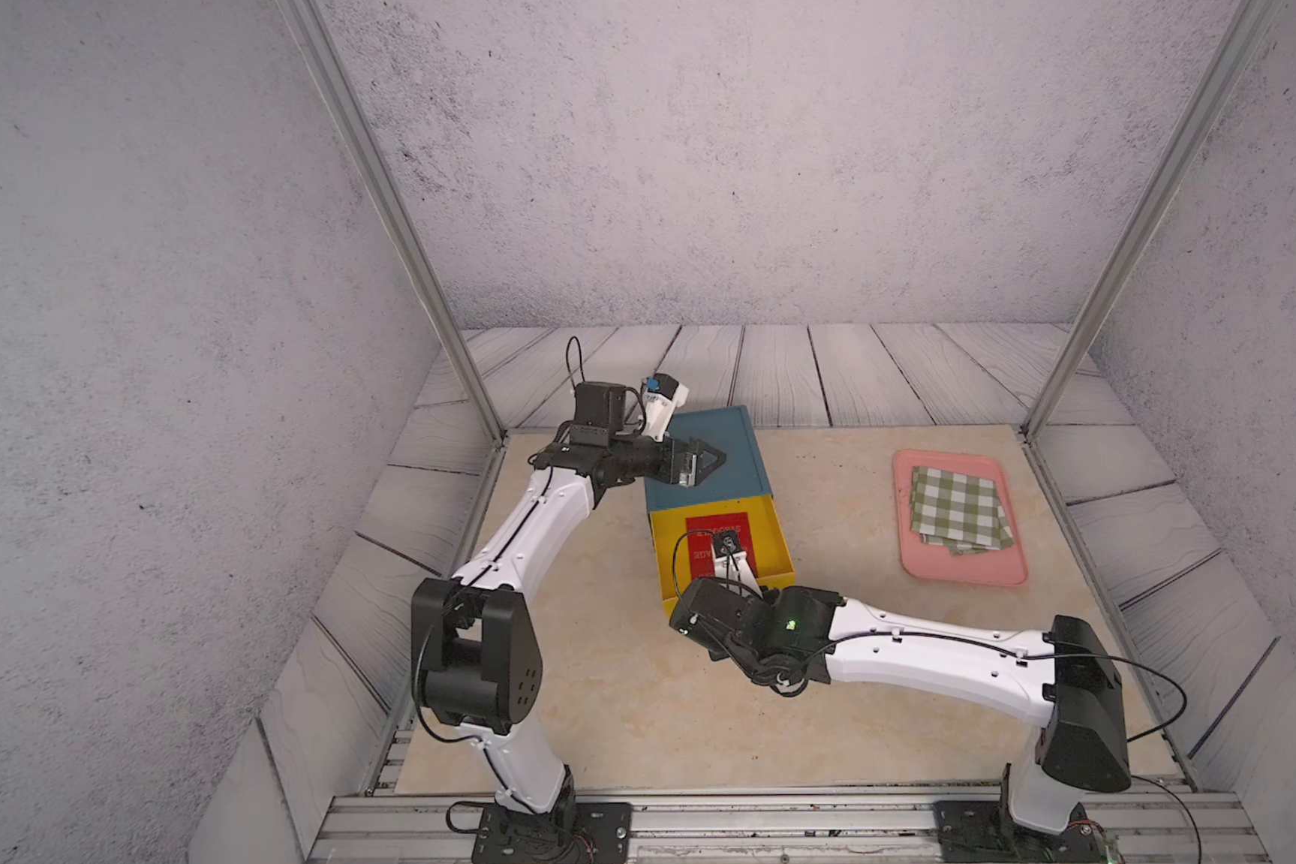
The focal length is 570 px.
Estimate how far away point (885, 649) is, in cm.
48.8
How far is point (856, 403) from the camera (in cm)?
123.0
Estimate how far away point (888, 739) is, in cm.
83.0
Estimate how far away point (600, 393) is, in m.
0.685
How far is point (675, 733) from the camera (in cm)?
83.5
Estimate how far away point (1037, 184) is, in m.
0.887
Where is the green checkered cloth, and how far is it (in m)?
(958, 513), 1.075 m
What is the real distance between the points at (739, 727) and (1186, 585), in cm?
71.1
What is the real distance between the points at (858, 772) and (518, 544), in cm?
58.5
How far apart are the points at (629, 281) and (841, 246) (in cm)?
37.5
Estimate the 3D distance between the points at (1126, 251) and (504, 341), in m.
1.112
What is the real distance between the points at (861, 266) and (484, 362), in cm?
75.2
